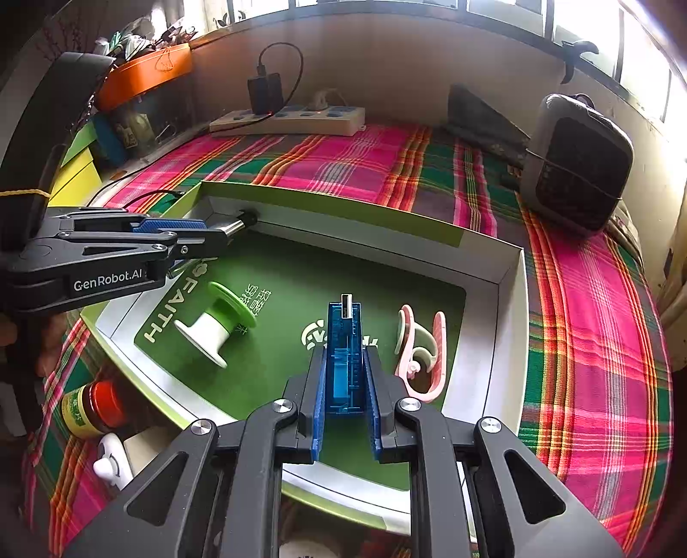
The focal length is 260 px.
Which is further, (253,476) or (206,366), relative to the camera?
(206,366)

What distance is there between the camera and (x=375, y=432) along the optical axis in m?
0.071

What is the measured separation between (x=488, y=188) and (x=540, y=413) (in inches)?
8.88

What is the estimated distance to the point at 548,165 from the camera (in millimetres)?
167

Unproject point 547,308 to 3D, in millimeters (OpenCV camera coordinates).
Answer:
(145, 14, 145)

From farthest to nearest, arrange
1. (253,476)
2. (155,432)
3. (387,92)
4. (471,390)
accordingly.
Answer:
1. (387,92)
2. (471,390)
3. (155,432)
4. (253,476)

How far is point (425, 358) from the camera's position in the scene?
0.372 feet

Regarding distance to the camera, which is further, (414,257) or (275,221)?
(275,221)

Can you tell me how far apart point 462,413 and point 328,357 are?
72mm

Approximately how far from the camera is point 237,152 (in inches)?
12.01

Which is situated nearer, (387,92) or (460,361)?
(460,361)

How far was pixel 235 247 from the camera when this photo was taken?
0.593ft

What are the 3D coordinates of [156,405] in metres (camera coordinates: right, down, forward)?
(-0.076, 0.048, 0.081)

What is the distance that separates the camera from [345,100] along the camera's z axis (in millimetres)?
365

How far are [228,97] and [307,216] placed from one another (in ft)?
1.539

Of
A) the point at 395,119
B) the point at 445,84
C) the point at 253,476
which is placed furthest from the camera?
the point at 395,119

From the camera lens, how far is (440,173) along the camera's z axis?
25.1 cm

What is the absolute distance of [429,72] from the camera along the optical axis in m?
0.281

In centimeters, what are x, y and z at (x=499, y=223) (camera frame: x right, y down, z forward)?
(13.9, -5.7, 19.9)

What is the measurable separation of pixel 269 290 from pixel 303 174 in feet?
0.466

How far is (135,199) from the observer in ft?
0.722

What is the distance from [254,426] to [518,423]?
0.094m

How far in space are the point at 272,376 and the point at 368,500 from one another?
7.7 centimetres
